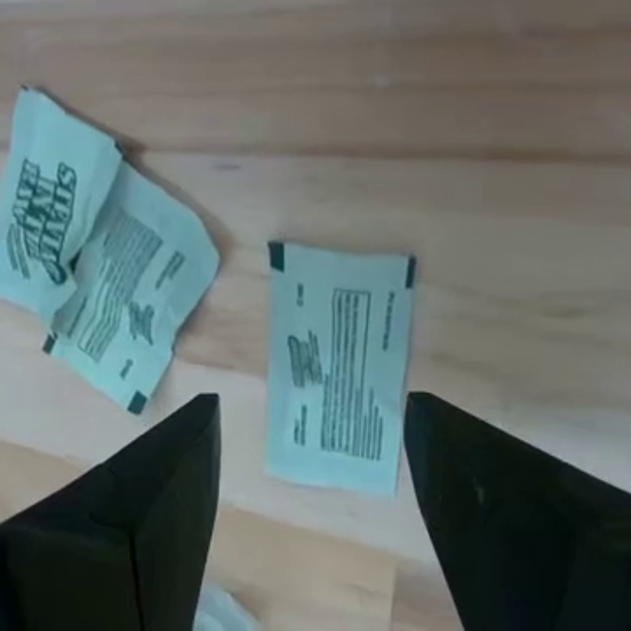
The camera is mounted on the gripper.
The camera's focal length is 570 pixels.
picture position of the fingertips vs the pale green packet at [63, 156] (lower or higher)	lower
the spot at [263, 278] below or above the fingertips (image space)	above
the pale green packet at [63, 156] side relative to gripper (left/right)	left
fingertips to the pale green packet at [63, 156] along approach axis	4.9 centimeters
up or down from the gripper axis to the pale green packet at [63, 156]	up
